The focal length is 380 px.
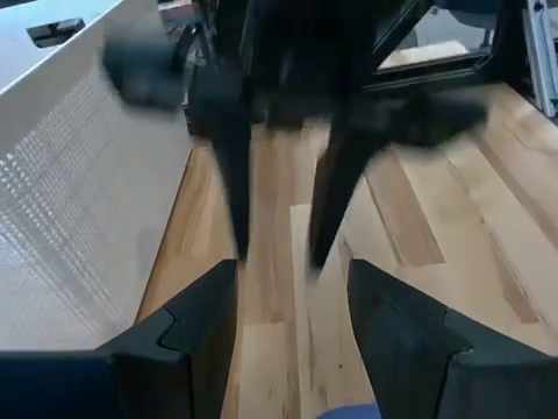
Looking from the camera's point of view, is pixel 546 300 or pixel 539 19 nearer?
pixel 546 300

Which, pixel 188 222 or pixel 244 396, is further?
pixel 188 222

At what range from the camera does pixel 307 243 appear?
0.360 meters

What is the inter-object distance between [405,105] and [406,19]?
1.174ft

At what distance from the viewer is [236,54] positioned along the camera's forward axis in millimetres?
165

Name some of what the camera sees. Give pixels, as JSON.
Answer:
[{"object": "sock", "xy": [353, 412]}]

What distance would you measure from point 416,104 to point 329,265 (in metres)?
0.185

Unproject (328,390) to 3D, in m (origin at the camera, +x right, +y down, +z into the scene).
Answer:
(0.034, 0.126, 0.262)

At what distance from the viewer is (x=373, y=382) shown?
0.087m

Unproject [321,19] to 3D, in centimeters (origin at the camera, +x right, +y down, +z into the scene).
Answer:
(1.8, -8.1, 16.1)

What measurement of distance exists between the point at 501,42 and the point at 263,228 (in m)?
0.410

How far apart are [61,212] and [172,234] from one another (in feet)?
0.603

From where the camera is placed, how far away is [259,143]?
0.526 meters

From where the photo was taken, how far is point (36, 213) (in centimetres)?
21.4

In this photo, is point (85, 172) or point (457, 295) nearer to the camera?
point (85, 172)

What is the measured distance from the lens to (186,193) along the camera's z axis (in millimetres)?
467

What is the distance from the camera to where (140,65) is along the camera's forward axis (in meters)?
0.163

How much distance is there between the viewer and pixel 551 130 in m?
0.438
